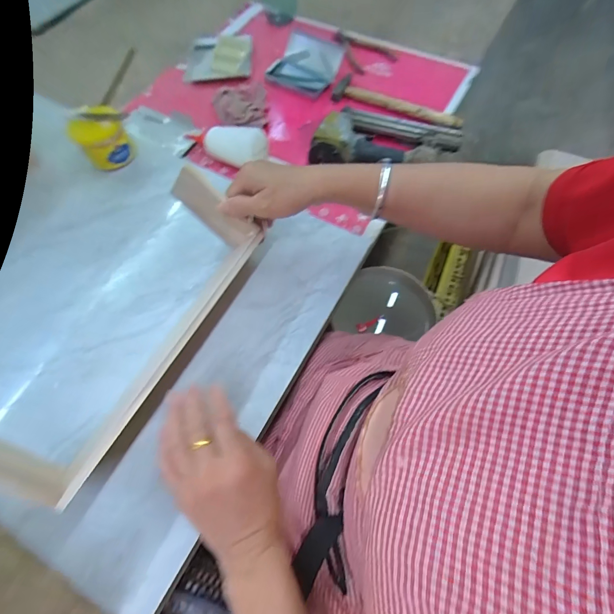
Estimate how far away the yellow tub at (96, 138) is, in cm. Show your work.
Edges: (69, 137), (130, 137)
Actual size across the line of sight ~ 9.9 cm
Size in pixels = 130 - 69 = 61 px
Focal length ~ 340 px
Distance = focal length * actual size / size in pixels = 340 * 9.9 / 61 = 55.2 cm
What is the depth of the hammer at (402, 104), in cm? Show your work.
Edges: (333, 89), (462, 120)
Actual size across the line of sight ~ 24.9 cm
Size in pixels = sqrt((462 - 333)**2 + (120 - 89)**2) = 133 px
Distance = focal length * actual size / size in pixels = 340 * 24.9 / 133 = 63.7 cm
